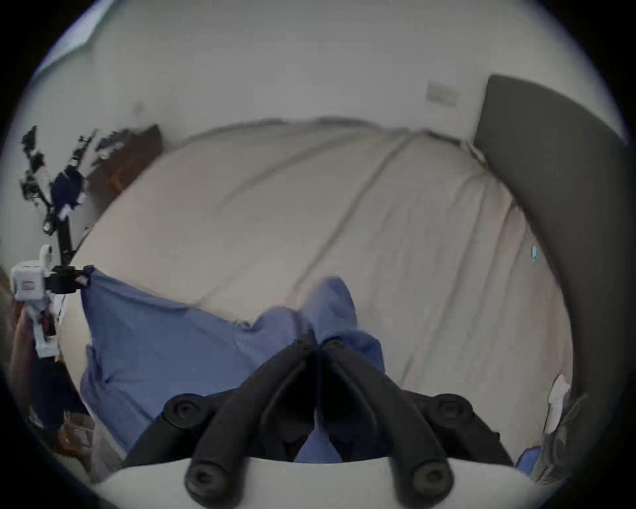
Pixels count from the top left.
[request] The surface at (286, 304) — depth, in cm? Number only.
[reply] 28.1
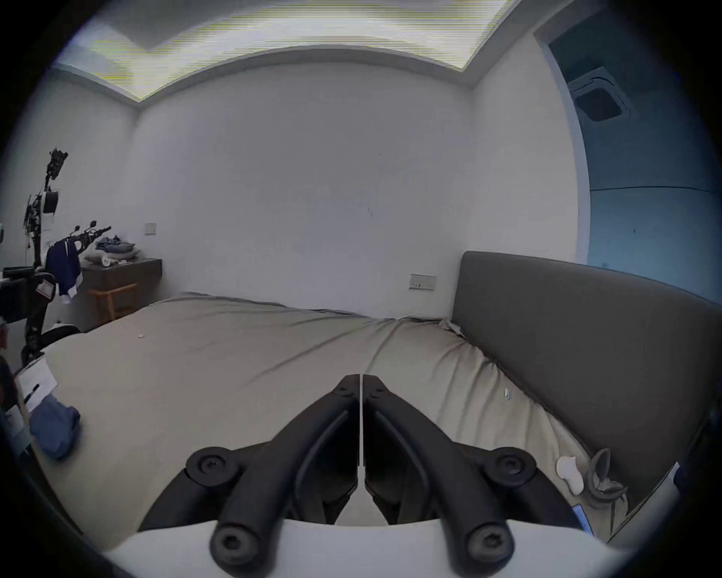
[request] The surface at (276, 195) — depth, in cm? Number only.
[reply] 120.3
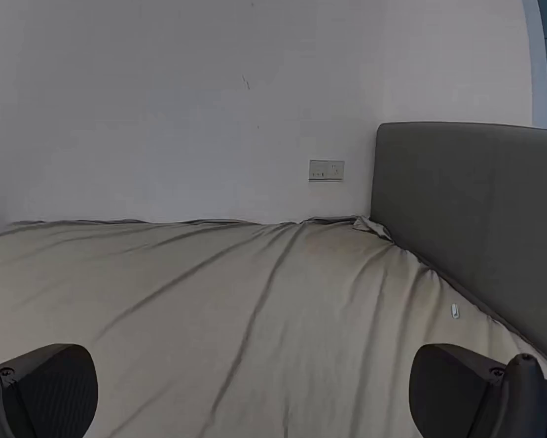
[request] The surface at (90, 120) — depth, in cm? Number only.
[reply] 108.2
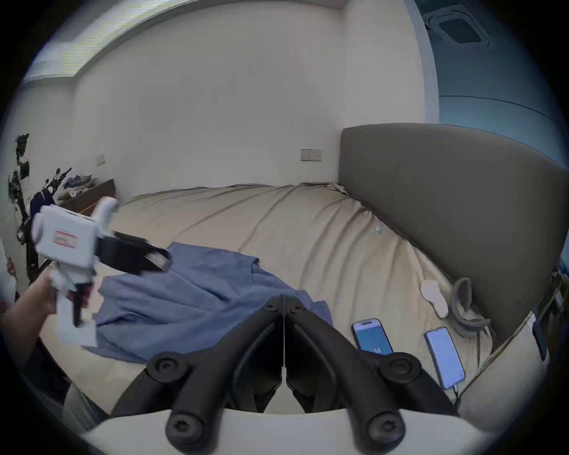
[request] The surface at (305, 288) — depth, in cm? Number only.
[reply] 41.9
